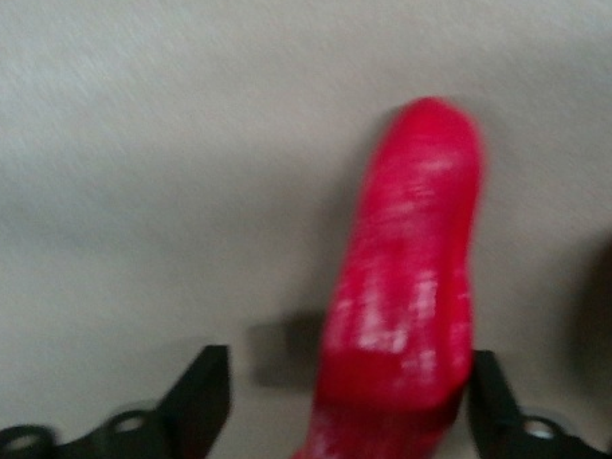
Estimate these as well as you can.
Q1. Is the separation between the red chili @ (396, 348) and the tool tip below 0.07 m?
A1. yes

